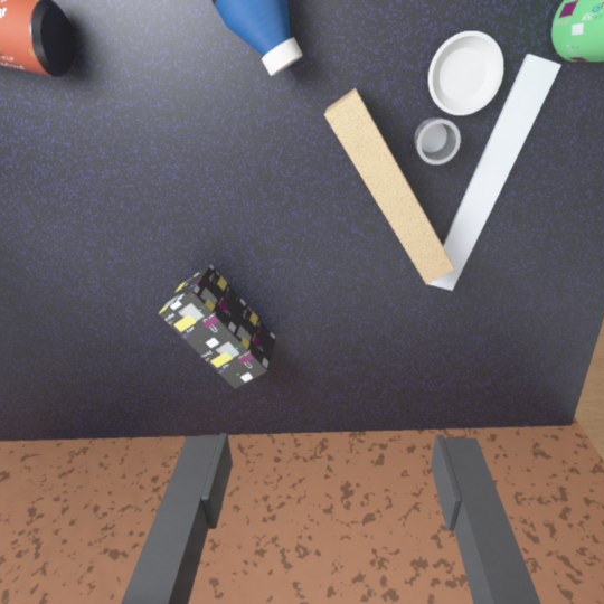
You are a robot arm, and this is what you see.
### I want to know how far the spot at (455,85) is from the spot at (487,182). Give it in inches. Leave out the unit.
3.6

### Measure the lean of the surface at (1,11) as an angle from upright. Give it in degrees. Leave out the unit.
62

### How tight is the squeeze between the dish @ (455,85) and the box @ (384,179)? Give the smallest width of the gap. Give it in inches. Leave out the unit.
2.0

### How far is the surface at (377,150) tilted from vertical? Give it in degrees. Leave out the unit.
90

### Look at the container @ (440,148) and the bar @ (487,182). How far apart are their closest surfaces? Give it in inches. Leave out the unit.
1.3

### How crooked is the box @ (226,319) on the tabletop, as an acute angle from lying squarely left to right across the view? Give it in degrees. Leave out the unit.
54

